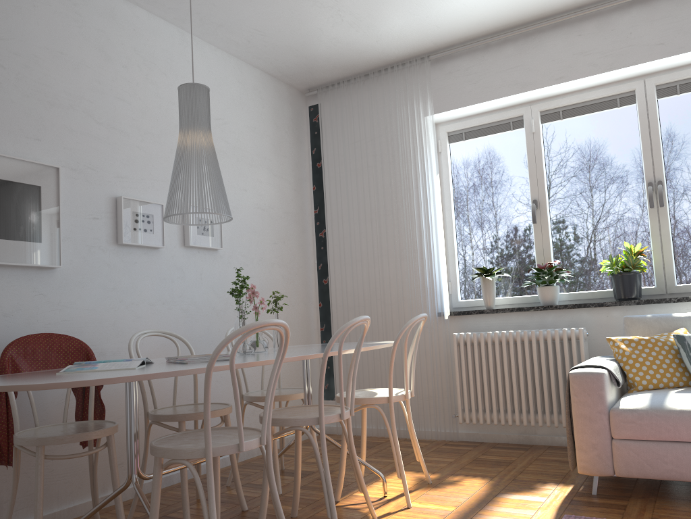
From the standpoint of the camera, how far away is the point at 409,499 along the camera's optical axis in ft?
9.40

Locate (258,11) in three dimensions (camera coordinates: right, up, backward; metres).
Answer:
(-0.55, 1.65, -3.82)

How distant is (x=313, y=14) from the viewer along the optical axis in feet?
12.8

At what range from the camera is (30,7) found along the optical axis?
3.07 metres

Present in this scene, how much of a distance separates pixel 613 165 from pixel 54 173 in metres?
3.53

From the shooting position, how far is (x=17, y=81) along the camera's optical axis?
2977 mm

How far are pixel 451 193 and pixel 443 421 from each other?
175 cm

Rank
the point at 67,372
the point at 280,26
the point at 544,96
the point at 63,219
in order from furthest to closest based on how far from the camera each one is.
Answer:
the point at 544,96 > the point at 280,26 > the point at 63,219 > the point at 67,372

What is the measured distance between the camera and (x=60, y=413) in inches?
118

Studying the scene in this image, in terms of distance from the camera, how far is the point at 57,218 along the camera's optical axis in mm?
3038

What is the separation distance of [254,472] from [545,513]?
1.82m

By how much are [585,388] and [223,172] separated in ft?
8.94

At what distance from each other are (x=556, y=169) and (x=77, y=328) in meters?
3.34

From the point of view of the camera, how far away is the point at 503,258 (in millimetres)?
4516

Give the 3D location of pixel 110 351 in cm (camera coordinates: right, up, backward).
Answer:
(-129, -45, -329)

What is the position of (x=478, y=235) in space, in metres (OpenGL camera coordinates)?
(1.03, 0.27, -4.63)

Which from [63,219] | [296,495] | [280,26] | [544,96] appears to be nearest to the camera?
[296,495]

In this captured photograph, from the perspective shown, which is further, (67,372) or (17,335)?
(17,335)

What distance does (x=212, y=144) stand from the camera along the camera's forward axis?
2593 millimetres

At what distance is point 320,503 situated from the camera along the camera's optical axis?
3004mm

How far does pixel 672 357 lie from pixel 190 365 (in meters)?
2.48

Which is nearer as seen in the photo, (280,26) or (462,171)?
(280,26)

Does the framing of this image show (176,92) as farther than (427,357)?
No
